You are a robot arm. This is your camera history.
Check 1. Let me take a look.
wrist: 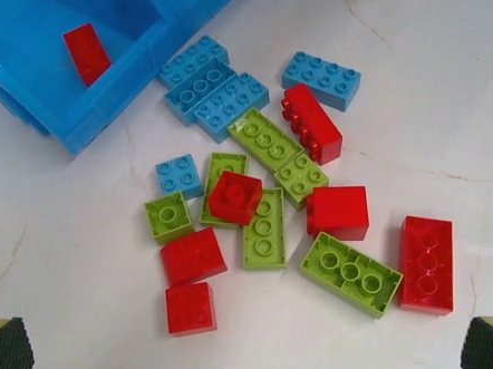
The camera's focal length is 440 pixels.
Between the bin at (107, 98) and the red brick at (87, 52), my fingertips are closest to the bin.
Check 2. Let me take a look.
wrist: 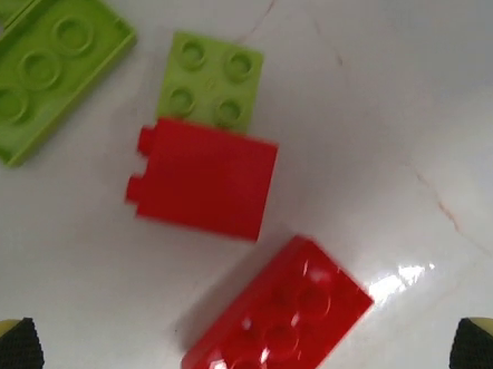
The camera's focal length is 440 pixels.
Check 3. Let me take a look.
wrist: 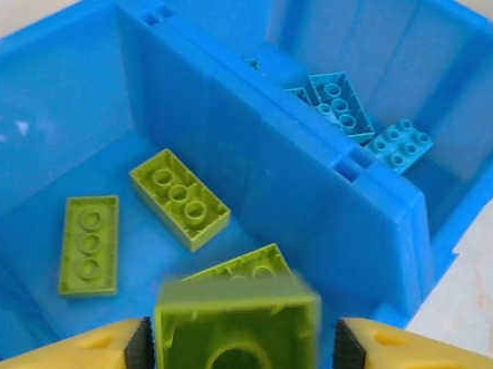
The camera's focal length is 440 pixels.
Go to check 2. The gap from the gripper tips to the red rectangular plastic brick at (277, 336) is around 2 inches.
